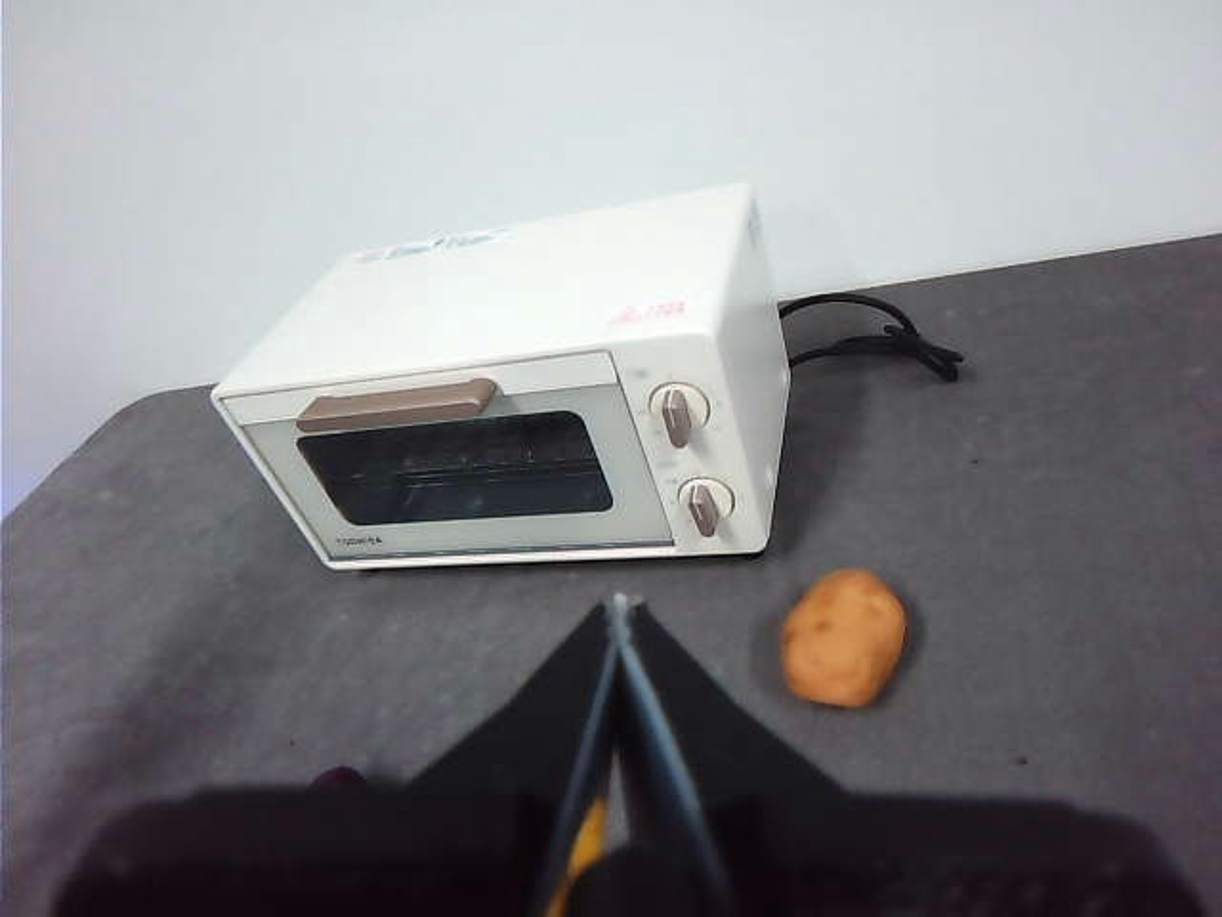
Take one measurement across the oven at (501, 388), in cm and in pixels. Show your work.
Real size ≈ 26.1 cm
Endpoints: (472, 233), (534, 561)
Size in pixels = √((534 - 472)² + (561 - 233)²) = 334 px
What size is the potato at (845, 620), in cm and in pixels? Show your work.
Real size ≈ 8.2 cm
Endpoints: (831, 706), (854, 568)
Size in pixels = √((854 - 831)² + (706 - 568)²) = 140 px
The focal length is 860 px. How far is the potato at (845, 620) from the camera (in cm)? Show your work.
Depth = focal length · real size / size in pixels = 860 · 8.2 / 140 = 50.4 cm
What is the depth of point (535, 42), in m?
0.762
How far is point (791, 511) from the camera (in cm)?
64.2
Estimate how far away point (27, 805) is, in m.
0.611
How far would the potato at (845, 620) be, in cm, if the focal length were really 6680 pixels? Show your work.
Depth = focal length · real size / size in pixels = 6680 · 8.2 / 140 = 391.3 cm
